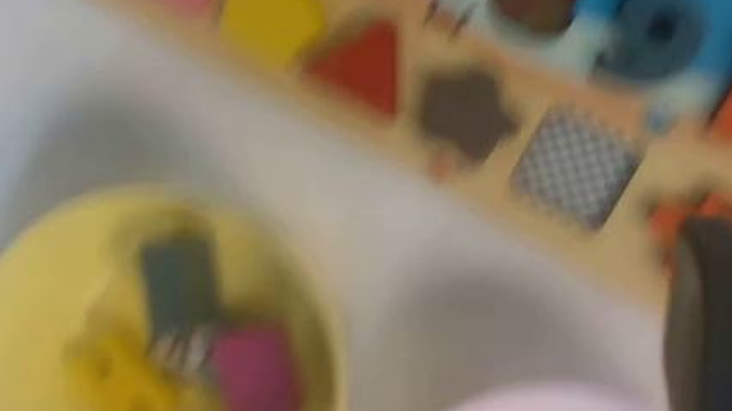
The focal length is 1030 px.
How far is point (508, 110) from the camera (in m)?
0.343
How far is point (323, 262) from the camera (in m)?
0.354
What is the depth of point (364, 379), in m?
0.350
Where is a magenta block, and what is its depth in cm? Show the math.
Location: (254, 365)
Opposite edges: (218, 383), (296, 368)
Apparent span = √((296 - 218)² + (383 - 368)²) = 79 px
Real span ≈ 2.7 cm
Depth = focal length · real span / apparent span = 1030 · 2.7 / 79 = 35.2 cm
